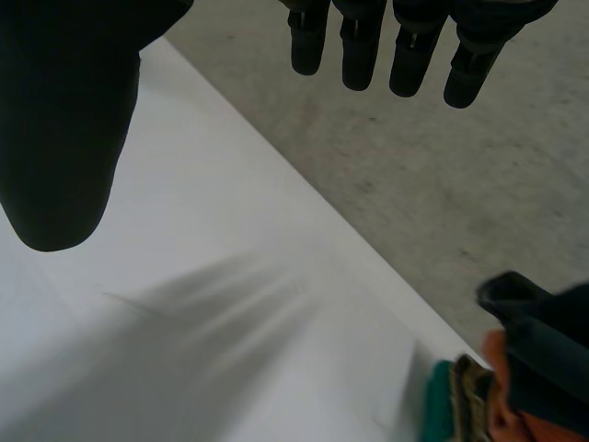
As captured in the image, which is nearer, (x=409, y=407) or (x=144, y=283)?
(x=144, y=283)

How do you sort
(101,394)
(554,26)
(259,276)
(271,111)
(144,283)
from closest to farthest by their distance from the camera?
(101,394)
(144,283)
(259,276)
(554,26)
(271,111)

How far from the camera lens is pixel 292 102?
0.710 metres

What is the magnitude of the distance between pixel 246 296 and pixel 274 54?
0.565 metres

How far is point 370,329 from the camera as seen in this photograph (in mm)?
408

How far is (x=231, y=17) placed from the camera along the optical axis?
74.4 centimetres

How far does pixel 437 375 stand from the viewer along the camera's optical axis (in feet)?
1.226

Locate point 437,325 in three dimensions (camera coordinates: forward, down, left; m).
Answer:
(0.588, 0.175, -0.238)

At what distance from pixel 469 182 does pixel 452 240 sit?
0.101 m

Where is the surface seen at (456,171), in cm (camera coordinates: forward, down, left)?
(60.4, -7.7, -27.5)

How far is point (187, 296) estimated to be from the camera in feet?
0.838

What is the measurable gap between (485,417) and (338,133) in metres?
0.514

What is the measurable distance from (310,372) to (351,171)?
1.492 feet

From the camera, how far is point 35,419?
0.148 m

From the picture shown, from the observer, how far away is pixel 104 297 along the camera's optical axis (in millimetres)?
211

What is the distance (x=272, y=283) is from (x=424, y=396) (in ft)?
0.657

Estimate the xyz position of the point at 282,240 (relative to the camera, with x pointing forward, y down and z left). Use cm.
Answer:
(42.7, 2.7, 1.0)

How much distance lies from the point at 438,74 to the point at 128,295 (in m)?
0.586

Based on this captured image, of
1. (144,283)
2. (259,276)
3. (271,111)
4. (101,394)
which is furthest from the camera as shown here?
(271,111)

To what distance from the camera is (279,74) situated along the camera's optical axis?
28.12 inches

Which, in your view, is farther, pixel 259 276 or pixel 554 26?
pixel 554 26

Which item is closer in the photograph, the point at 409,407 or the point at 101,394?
the point at 101,394

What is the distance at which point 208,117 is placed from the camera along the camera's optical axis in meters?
0.581
